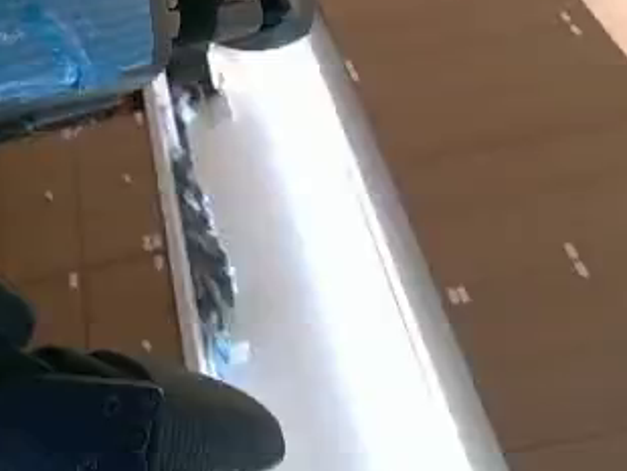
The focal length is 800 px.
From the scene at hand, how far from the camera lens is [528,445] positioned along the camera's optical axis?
2.11 m

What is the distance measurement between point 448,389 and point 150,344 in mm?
854

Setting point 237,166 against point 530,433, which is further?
point 237,166

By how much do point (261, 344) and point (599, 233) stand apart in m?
1.06

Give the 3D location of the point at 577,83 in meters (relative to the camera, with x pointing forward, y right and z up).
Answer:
(2.872, 0.873, 0.508)

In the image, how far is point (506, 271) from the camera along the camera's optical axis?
8.000ft

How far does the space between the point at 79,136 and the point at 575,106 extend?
168.3 centimetres

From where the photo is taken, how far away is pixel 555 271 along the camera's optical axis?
242.4cm

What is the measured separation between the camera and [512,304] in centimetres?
237.1

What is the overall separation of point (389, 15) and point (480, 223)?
1.03 metres

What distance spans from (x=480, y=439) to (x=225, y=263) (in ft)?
3.34

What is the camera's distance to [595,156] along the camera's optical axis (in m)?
2.68

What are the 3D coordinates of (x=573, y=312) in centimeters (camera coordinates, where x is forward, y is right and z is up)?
(234.0, 70.8, -21.7)

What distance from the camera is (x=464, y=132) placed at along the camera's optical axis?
2.78 metres

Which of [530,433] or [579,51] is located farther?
[579,51]

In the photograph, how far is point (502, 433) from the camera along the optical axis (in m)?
2.14

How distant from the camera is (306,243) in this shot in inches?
109.44

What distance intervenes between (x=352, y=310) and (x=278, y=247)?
1.184 ft

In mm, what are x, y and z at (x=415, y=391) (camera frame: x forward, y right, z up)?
(2420, 294, -464)

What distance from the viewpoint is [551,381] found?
2216 mm
